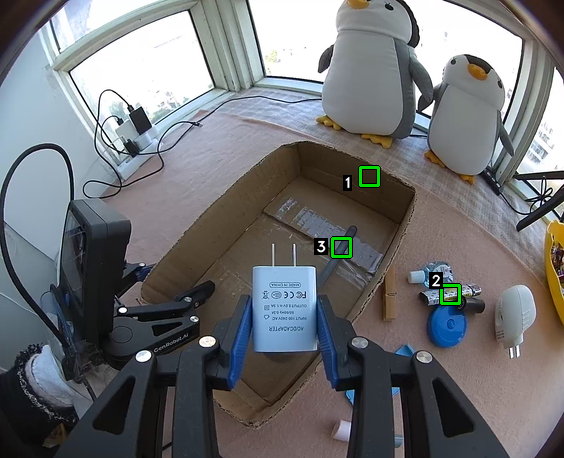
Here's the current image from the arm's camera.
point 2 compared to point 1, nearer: point 2
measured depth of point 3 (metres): 0.23
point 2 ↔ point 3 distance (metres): 0.13
